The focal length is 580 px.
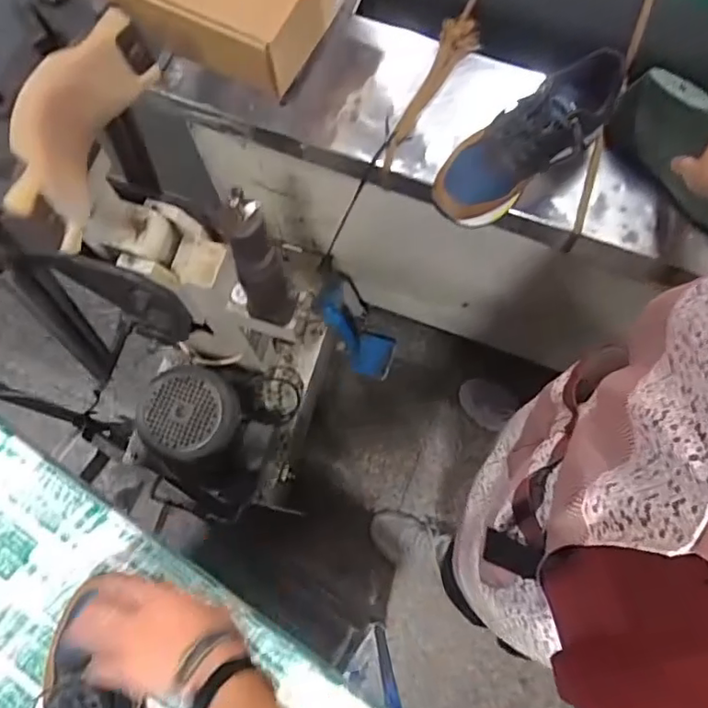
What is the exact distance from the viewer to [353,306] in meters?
1.450

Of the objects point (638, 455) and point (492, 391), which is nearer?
point (638, 455)

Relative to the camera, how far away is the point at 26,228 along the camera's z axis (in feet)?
1.465

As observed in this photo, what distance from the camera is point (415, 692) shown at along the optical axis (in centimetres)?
130.1

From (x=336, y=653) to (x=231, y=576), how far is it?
0.284m

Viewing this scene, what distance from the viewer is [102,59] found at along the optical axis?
1.573 ft

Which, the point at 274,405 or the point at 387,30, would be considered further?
the point at 274,405

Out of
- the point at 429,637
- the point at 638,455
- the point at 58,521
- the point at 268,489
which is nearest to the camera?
the point at 638,455

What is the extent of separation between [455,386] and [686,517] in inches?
49.51

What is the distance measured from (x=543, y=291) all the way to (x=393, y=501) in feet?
2.083

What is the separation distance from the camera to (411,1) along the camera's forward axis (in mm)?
978

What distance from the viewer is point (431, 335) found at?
1.493 meters

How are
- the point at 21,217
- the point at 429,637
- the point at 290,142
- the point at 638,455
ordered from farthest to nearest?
the point at 429,637 > the point at 290,142 > the point at 21,217 > the point at 638,455

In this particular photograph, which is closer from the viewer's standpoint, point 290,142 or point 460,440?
point 290,142

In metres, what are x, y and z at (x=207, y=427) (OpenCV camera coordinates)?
(-0.247, 0.123, 0.975)

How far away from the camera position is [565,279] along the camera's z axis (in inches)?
40.03

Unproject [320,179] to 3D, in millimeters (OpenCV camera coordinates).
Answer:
(-64, -331, 1103)

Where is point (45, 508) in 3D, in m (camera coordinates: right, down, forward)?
(-0.376, 0.189, 0.707)

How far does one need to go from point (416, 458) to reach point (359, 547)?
257mm

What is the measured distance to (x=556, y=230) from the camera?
31.50 inches

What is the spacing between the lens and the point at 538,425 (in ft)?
2.049

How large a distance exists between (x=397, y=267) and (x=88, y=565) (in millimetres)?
837

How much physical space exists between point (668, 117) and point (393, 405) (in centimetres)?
90.7
